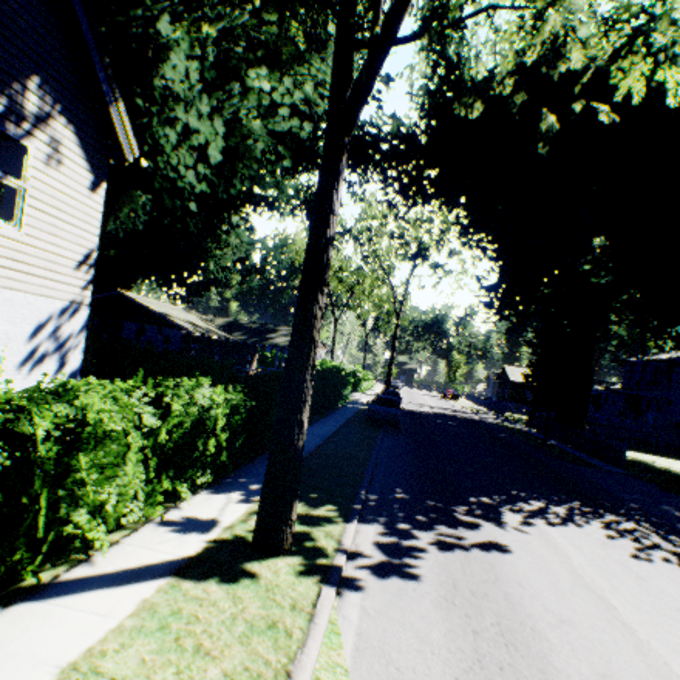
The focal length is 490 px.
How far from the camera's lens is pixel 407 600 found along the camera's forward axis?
6.71 metres

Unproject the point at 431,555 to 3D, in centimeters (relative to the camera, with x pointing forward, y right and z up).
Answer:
(861, 167, -393)

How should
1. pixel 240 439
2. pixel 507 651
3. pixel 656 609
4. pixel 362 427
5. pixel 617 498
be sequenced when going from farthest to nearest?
pixel 362 427 → pixel 617 498 → pixel 240 439 → pixel 656 609 → pixel 507 651

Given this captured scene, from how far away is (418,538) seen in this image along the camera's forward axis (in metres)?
9.42

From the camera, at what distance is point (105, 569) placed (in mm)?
6094

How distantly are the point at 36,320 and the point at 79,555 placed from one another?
5.01m

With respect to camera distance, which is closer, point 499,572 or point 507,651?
point 507,651

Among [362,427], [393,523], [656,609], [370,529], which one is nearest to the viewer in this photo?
[656,609]

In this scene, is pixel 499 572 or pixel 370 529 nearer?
pixel 499 572

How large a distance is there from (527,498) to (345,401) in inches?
969

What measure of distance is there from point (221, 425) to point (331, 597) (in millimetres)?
5157

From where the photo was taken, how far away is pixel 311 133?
1231 inches

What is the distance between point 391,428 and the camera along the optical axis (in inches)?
1064

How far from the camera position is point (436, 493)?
13.4m

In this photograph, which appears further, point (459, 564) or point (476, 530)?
point (476, 530)

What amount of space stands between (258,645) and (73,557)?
2.98 metres

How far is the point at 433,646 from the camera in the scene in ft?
18.4

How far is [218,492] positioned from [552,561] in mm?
6839

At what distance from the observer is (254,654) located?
4770 mm

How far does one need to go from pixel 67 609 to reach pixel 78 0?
972 centimetres

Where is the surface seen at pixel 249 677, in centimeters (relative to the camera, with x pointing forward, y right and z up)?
(440, -86, -321)

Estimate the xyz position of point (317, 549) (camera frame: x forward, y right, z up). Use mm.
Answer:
(7804, -365, -3453)

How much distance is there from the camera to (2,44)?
27.0 ft
